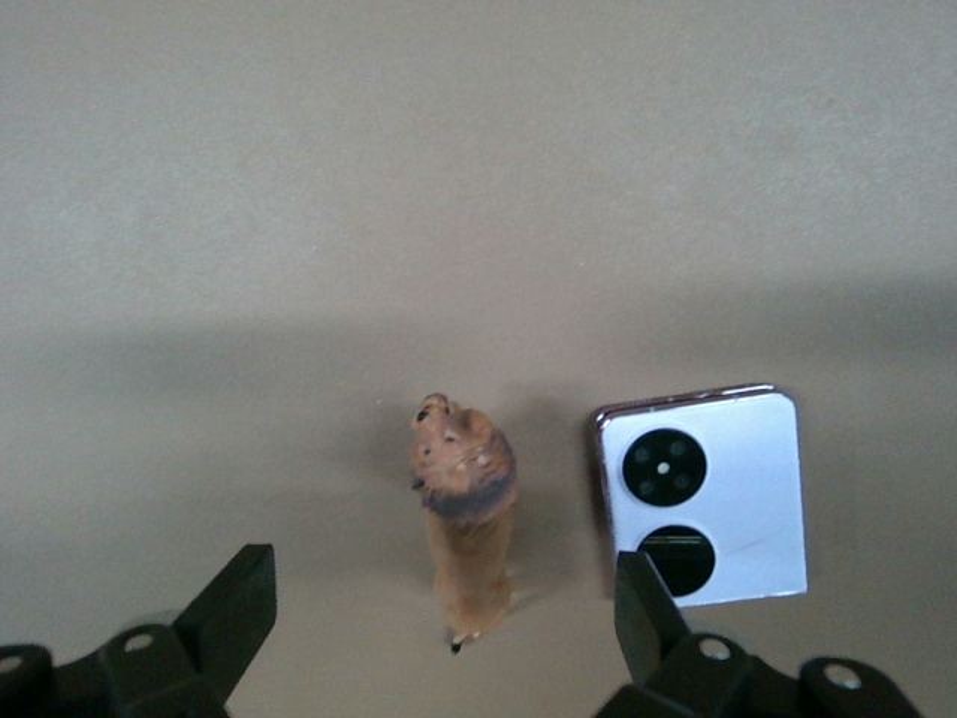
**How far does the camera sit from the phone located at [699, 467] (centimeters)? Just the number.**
21.9

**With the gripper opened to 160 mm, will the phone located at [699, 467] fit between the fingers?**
yes

